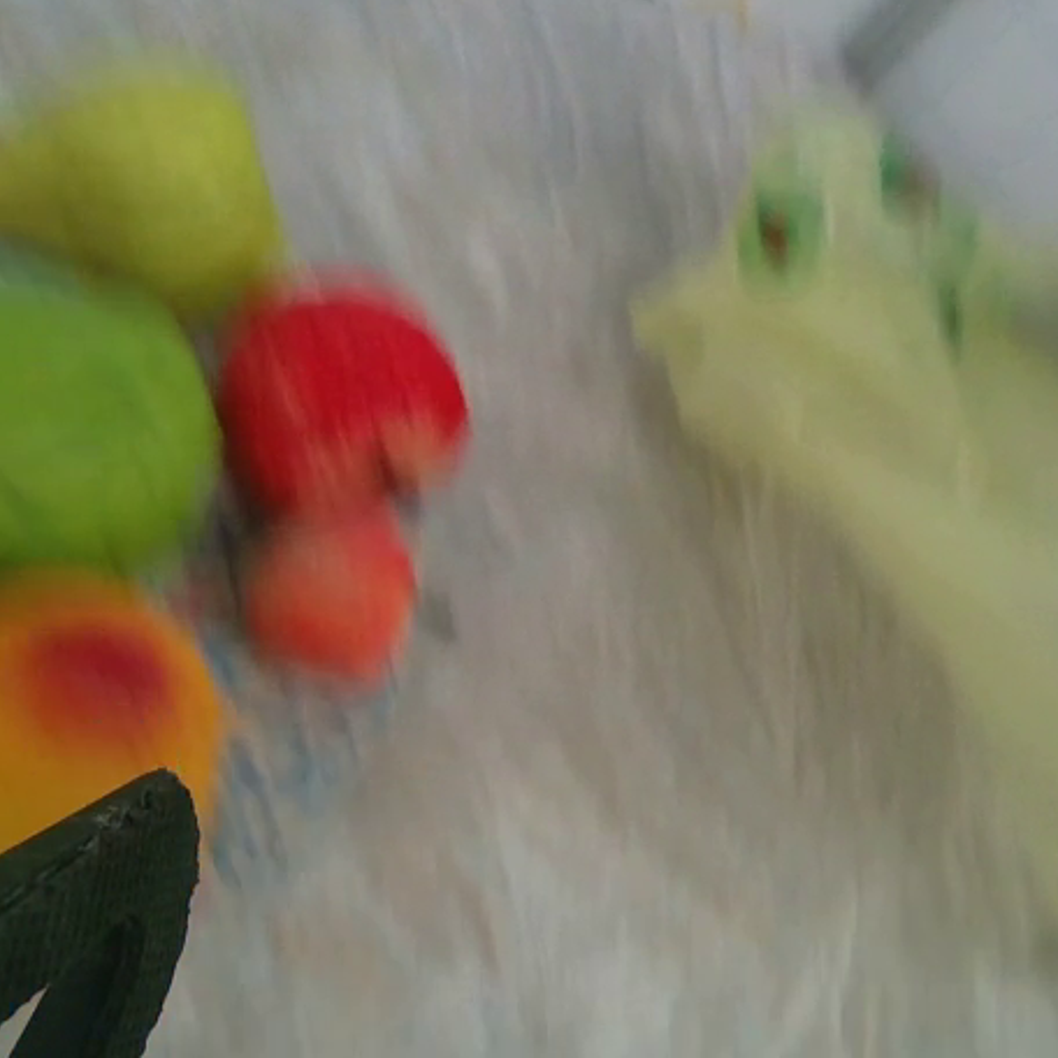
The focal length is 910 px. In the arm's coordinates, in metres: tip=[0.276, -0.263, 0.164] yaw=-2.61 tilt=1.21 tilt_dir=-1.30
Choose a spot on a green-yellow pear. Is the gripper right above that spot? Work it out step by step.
Green-yellow pear: at (138, 177)
Going straight down, the gripper lands at: (232, 1009)
Gap right in the picture ≈ -0.081 m
Gap up in the picture ≈ 0.168 m
Picture right, in the arm's axes = (cos(yaw), sin(yaw)) = (cos(-2.61), sin(-2.61)) = (-0.862, -0.507)
Picture up, in the arm's axes = (-sin(yaw), cos(yaw)) = (0.507, -0.862)
Move = gap right × picture right + gap up × picture up = -0.081 × (-0.862, -0.507) + 0.168 × (0.507, -0.862) = (0.155, -0.104) m
Target = tip + move = (0.276, -0.263) + (0.155, -0.104) = (0.431, -0.367) m
Length of the move = √(0.155² + (-0.104)²) = 0.187 m
Lined up (within 0.02 m)? 0.187 ≥ 0.02, so no
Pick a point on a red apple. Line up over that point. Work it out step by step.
Red apple: at (346, 397)
Going straight down, the gripper lands at: (232, 1009)
Gap right in the picture ≈ -0.019 m (as if seen from straight overhead; perspective puts the point's pixel right of the landing spot)
Gap up in the picture ≈ 0.126 m
Picture right, in the arm's axes = (cos(yaw), sin(yaw)) = (cos(-2.61), sin(-2.61)) = (-0.862, -0.507)
Picture up, in the arm's axes = (-sin(yaw), cos(yaw)) = (0.507, -0.862)
Move = gap right × picture right + gap up × picture up = -0.019 × (-0.862, -0.507) + 0.126 × (0.507, -0.862) = (0.080, -0.099) m
Target = tip + move = (0.276, -0.263) + (0.080, -0.099) = (0.356, -0.362) m
Length of the move = √(0.080² + (-0.099)²) = 0.127 m
Already lined up (within 0.02 m)? 0.127 ≥ 0.02, so no
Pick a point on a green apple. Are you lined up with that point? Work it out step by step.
Green apple: at (31, 421)
Going straight down, the gripper lands at: (232, 1009)
Gap right in the picture ≈ -0.076 m
Gap up in the picture ≈ 0.084 m
Picture right, in the arm's axes = (cos(yaw), sin(yaw)) = (cos(-2.61), sin(-2.61)) = (-0.862, -0.507)
Picture up, in the arm's axes = (-sin(yaw), cos(yaw)) = (0.507, -0.862)
Move = gap right × picture right + gap up × picture up = -0.076 × (-0.862, -0.507) + 0.084 × (0.507, -0.862) = (0.108, -0.034) m
Target = tip + move = (0.276, -0.263) + (0.108, -0.034) = (0.384, -0.297) m
Length of the move = √(0.108² + (-0.034)²) = 0.113 m
Lined up (within 0.02 m)? 0.113 ≥ 0.02, so no
